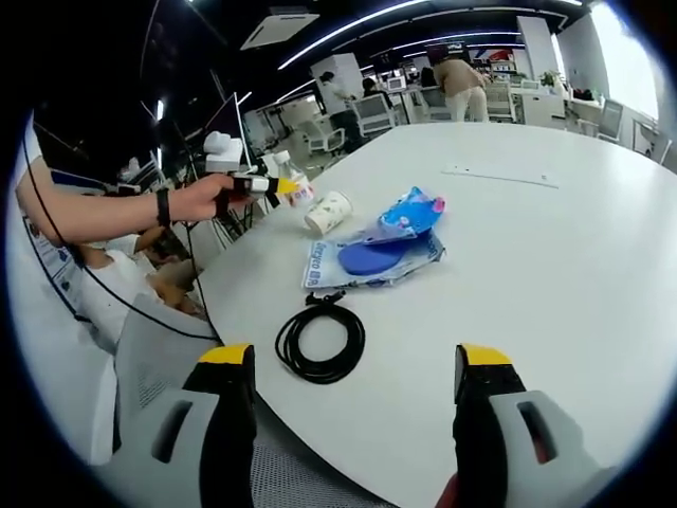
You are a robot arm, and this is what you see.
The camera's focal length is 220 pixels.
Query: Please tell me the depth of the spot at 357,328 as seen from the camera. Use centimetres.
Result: 24.9 cm, roughly.
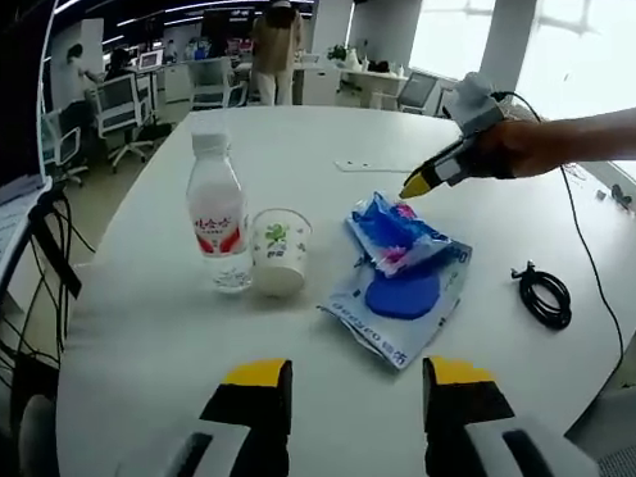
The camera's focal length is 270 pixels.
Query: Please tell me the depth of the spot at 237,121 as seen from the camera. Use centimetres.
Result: 79.2 cm, roughly.
